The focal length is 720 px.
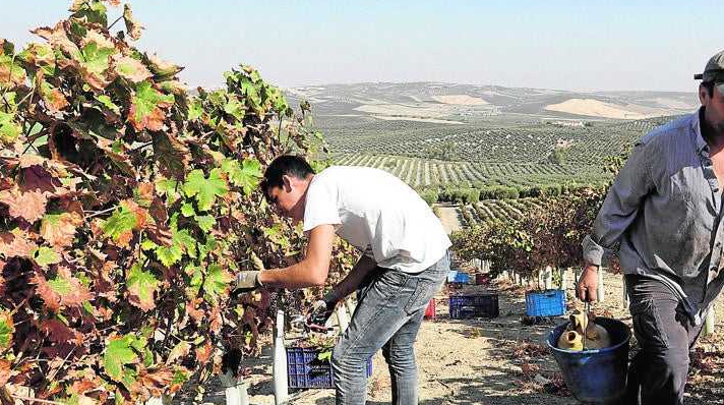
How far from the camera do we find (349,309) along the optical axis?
8.56 metres

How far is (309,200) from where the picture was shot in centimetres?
377

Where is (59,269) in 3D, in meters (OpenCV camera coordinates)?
(-0.92, 0.20, 2.23)

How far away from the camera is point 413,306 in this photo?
13.5 ft

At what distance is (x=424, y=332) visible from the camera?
11014 millimetres

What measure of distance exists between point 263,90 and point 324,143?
132 centimetres

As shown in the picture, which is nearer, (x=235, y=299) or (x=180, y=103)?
(x=180, y=103)

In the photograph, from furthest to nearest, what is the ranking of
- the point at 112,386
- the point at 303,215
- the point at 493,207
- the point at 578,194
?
the point at 493,207, the point at 578,194, the point at 303,215, the point at 112,386

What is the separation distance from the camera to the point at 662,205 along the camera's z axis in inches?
141

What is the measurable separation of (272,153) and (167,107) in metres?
2.69

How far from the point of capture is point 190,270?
3517mm

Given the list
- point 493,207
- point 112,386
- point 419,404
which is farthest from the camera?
point 493,207

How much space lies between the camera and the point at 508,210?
71956 millimetres

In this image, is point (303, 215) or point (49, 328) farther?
point (303, 215)

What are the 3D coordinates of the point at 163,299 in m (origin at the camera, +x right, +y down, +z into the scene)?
(-0.98, 0.48, 3.59)

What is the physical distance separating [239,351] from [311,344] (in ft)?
6.67

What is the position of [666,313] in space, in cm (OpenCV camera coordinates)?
(154, 56, 356)

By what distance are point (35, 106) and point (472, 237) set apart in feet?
118

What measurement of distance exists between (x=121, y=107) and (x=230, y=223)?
1.72 meters

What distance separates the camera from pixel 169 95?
9.52ft

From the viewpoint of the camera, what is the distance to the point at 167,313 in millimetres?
3633

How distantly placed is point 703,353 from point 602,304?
8018 mm
